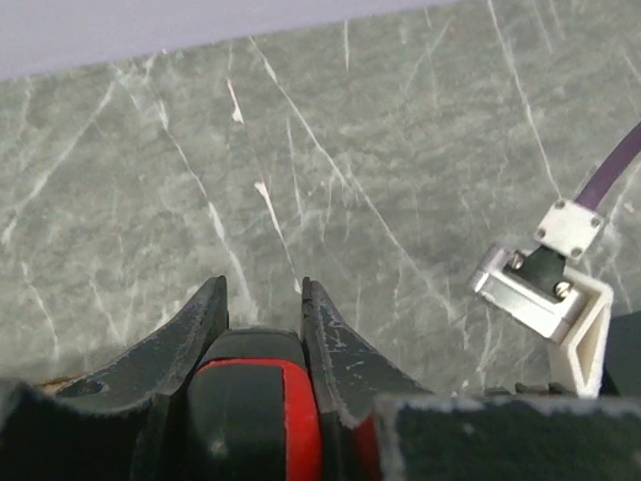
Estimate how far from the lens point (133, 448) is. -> About 58 mm.
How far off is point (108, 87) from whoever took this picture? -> About 427 mm.
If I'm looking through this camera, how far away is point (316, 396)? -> About 81 mm.
